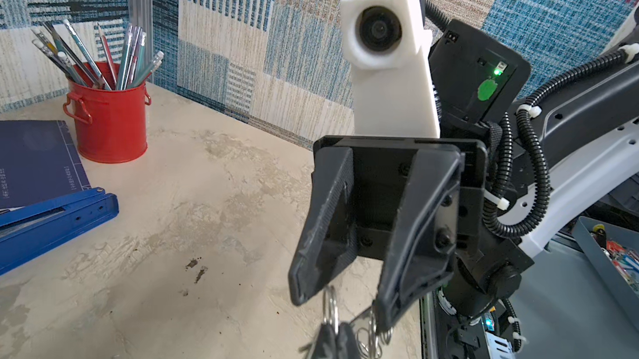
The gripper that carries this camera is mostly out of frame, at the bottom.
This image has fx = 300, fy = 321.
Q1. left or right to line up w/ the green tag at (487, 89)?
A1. Right.

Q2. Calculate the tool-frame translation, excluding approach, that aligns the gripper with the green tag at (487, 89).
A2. Right 109 millimeters, up 41 millimeters.

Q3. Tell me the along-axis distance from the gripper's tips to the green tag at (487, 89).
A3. Approx. 143 millimeters.

